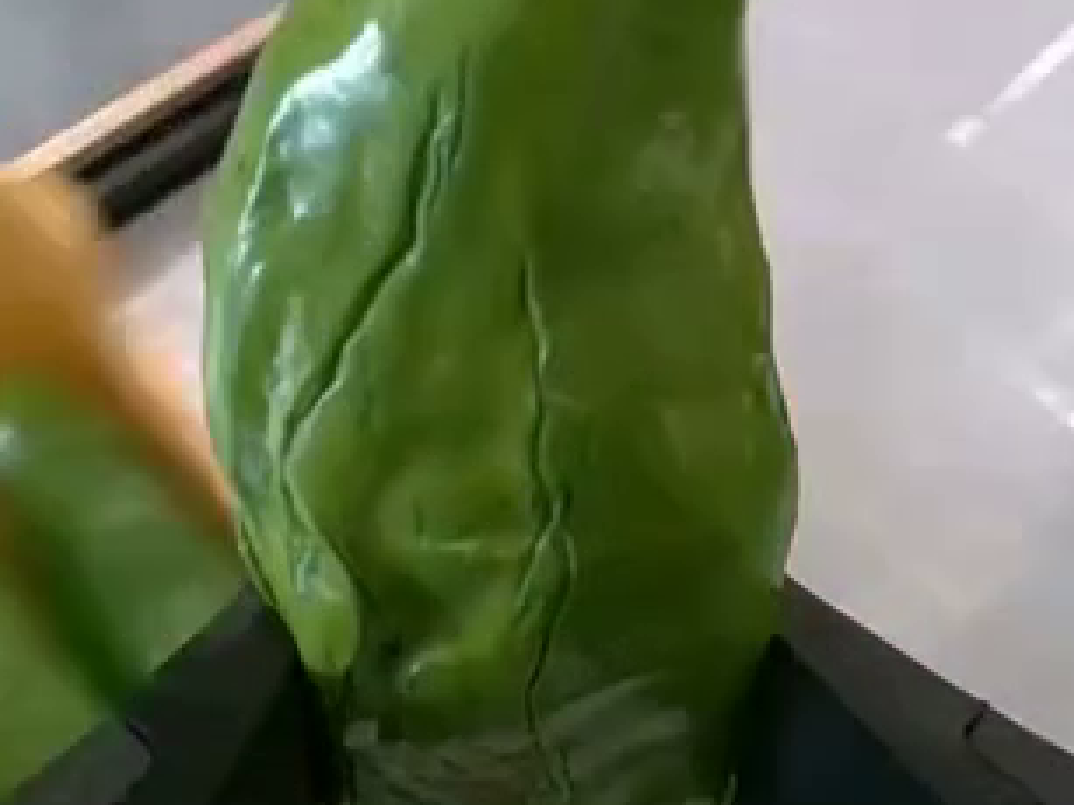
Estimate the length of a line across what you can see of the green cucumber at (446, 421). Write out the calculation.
Physical size: about 4.2 cm
Edge pixels: (209, 419), (787, 425)
Size in the image = sqrt((787 - 209)^2 + (425 - 419)^2) = 578 px
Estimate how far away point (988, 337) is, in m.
0.346
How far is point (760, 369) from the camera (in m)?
0.078
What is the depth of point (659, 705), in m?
0.083
